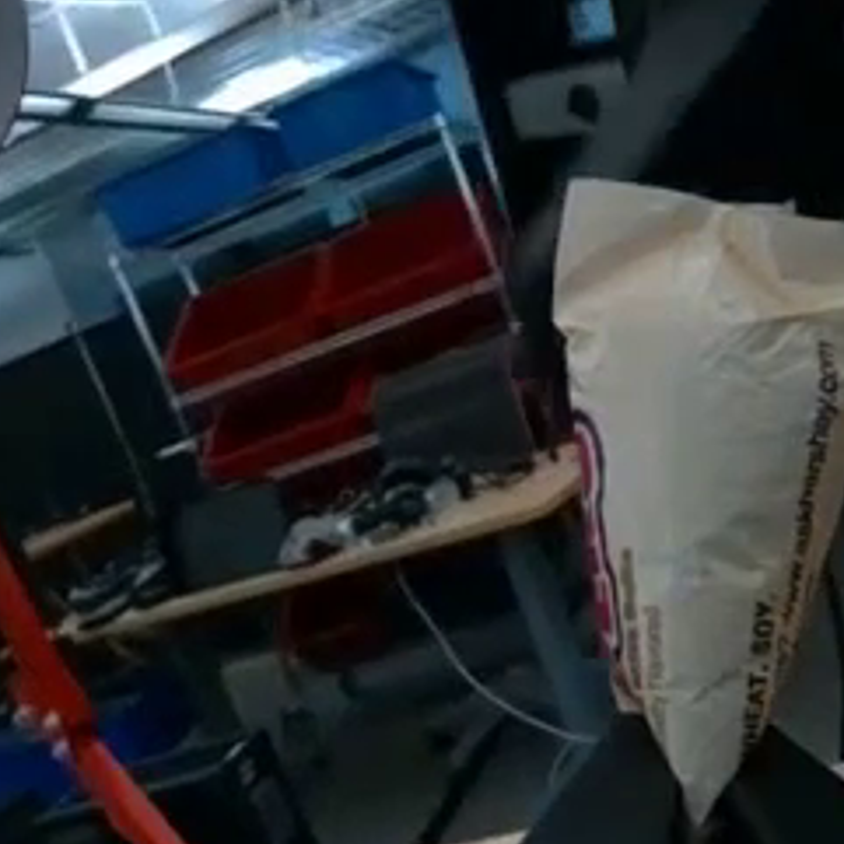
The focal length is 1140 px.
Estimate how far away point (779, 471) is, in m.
0.08
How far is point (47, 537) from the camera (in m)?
3.52
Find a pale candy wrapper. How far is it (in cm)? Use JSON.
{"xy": [712, 295], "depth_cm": 8.4}
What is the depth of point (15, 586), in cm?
46.7
